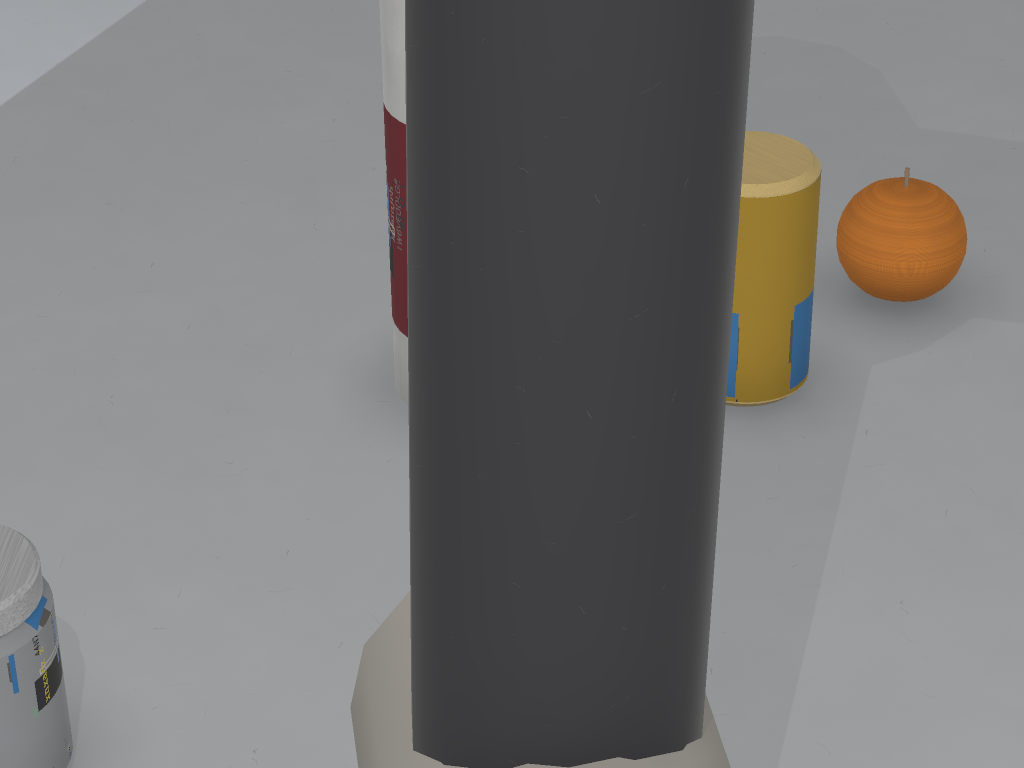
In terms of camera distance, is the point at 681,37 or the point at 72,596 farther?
the point at 72,596

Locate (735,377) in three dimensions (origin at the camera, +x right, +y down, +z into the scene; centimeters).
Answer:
(10.9, -0.3, 116.6)

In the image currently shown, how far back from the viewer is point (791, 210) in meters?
1.123

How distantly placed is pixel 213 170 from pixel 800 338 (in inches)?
16.18

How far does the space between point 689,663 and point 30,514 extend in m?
0.560

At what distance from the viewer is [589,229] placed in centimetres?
52.9

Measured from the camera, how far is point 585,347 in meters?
0.544

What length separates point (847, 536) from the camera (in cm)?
108.4

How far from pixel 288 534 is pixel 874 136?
0.522 meters

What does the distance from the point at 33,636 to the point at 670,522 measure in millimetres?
389

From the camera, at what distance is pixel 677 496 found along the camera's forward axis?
579 mm

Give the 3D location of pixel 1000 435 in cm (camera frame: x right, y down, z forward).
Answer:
(23.6, 2.5, 115.5)

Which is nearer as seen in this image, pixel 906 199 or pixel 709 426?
pixel 709 426

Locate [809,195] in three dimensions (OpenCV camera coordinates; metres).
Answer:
(0.140, -0.089, 1.128)

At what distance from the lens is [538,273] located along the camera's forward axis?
1.760 ft

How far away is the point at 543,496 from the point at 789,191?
1.889ft

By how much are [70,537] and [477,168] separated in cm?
60.3

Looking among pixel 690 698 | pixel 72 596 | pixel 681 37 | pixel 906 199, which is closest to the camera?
pixel 681 37

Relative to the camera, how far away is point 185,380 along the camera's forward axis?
1.206 metres

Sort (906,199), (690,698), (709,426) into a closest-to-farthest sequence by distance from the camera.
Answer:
(709,426)
(690,698)
(906,199)

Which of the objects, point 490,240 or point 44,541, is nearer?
point 490,240

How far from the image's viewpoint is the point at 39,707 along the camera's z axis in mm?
913

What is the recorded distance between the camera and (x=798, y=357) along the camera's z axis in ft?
3.849
